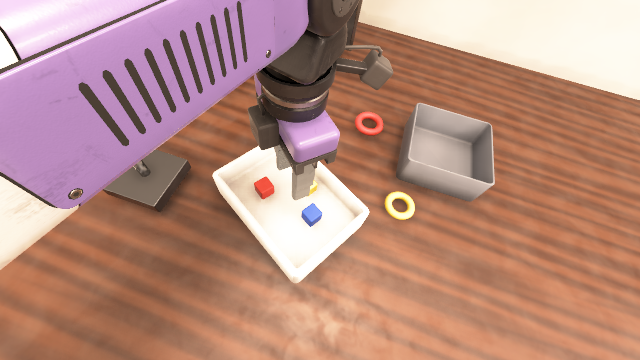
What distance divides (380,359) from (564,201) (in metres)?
0.505

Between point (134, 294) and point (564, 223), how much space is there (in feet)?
2.535

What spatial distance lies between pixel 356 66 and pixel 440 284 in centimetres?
38.1

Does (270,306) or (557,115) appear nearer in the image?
(270,306)

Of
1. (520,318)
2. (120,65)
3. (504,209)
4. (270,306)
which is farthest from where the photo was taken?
(504,209)

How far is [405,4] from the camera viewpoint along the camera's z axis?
84.5 centimetres

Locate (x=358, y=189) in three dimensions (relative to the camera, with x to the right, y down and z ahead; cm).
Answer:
(7.5, 1.8, 52.5)

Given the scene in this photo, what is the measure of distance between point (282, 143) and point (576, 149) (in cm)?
74.8

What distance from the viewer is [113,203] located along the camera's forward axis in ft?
1.509

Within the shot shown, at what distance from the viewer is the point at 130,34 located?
7.8cm

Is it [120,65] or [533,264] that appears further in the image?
[533,264]

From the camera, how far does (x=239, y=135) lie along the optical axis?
561 millimetres

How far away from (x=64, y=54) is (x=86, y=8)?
13mm

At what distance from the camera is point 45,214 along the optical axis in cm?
8.4

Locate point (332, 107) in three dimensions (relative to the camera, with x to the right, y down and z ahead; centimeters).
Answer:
(2.9, -17.0, 63.1)

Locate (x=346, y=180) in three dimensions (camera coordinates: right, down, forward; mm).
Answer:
(52, 1, 532)

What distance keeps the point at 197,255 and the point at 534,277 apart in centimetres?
57.4

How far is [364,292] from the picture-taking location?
0.429m

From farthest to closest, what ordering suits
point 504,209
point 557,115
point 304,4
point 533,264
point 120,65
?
point 557,115
point 504,209
point 533,264
point 304,4
point 120,65

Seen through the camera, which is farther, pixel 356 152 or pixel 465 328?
pixel 356 152

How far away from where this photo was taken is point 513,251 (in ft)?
1.614

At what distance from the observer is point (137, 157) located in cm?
10.2

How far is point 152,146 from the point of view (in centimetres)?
10.5
